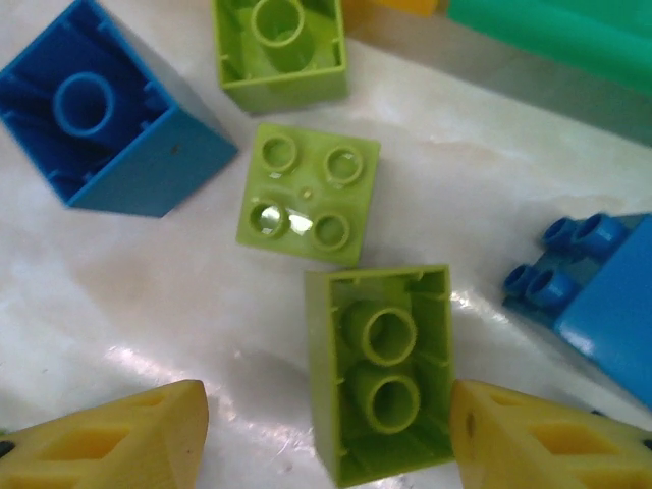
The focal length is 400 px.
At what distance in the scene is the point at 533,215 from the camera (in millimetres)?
113

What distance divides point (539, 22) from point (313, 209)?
0.201 feet

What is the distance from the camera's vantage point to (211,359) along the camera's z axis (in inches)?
4.83

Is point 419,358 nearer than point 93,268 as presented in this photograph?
Yes

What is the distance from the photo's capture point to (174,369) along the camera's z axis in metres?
0.124

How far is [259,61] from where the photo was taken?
11.2 cm

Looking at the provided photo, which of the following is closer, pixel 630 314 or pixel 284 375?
pixel 630 314

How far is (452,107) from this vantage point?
0.115 meters

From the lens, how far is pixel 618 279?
0.081 metres

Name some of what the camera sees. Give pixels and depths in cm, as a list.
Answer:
- square lime brick (309, 194): 10.0 cm
- upturned lime brick (386, 372): 9.4 cm

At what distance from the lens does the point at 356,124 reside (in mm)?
118

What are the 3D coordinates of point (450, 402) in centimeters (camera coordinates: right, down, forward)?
(2.9, 3.6, 9.3)

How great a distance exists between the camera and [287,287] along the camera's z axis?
120 mm

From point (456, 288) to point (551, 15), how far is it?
0.069m

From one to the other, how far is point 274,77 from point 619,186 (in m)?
0.098

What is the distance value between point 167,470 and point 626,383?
0.092m

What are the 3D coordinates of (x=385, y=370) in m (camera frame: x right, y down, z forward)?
(0.014, 0.029, 0.095)
